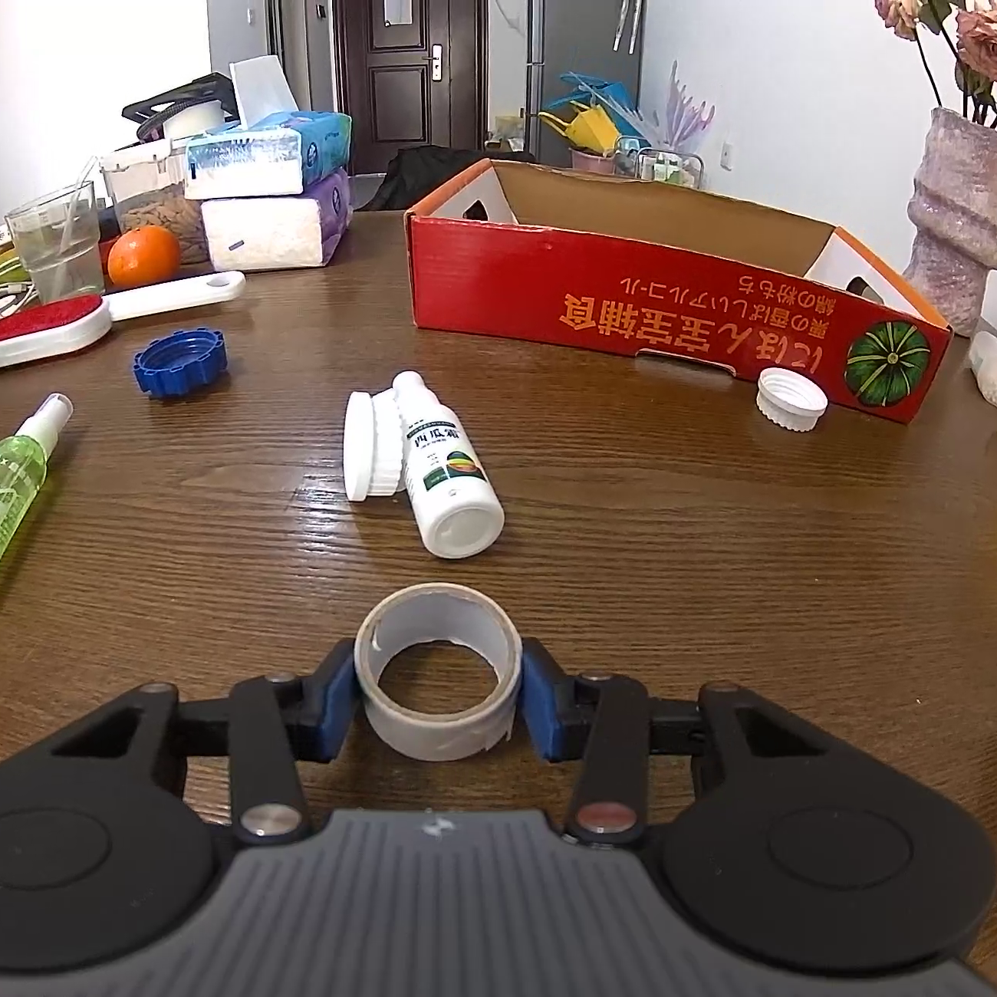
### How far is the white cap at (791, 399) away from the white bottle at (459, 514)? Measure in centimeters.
The distance is about 19.8 cm.

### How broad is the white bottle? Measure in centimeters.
I'd put it at 2.6 cm.

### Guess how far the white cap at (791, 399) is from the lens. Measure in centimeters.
I'd estimate 25.6 cm.

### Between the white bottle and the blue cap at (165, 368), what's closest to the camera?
Should be the white bottle.

